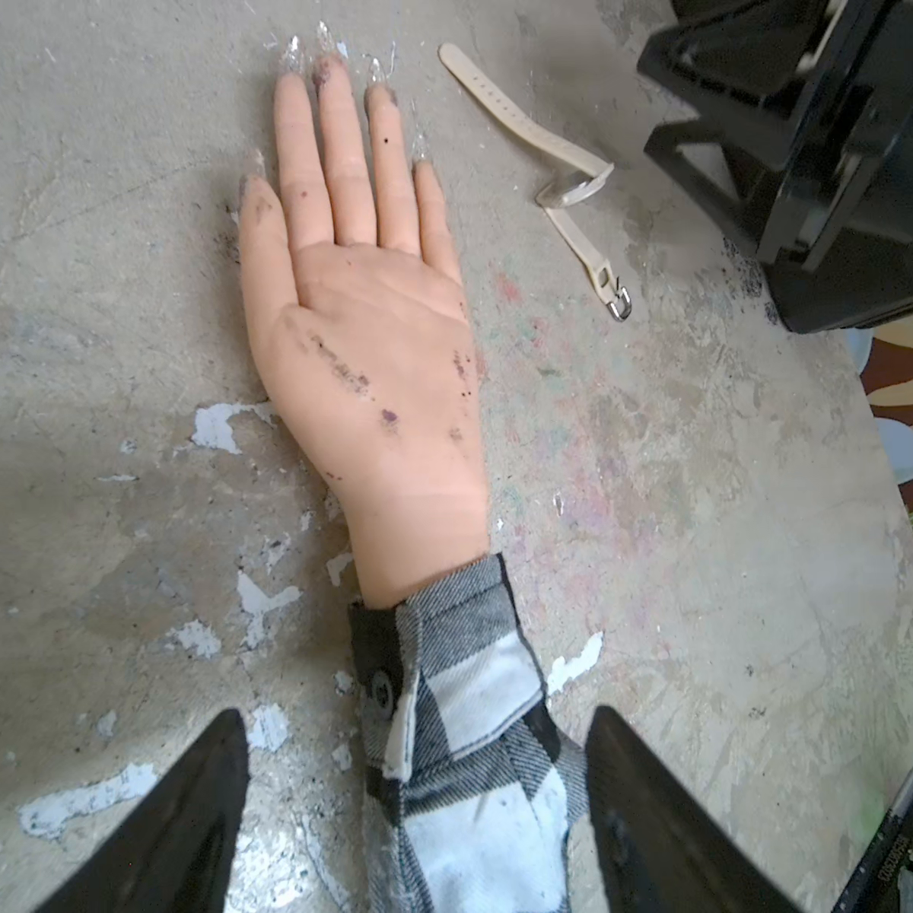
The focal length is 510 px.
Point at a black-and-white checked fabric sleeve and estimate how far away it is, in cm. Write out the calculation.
Position in the image: (477, 771)
Opposite edges: (364, 744), (559, 731)
Size in the image = sqrt((559 - 364)**2 + (744 - 731)**2) = 195 px
Actual size ~ 5.7 cm
Depth = focal length * actual size / size in the image = 510 * 5.7 / 195 = 14.9 cm
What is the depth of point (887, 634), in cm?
40.1
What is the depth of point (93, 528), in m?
0.150
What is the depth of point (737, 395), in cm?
36.1
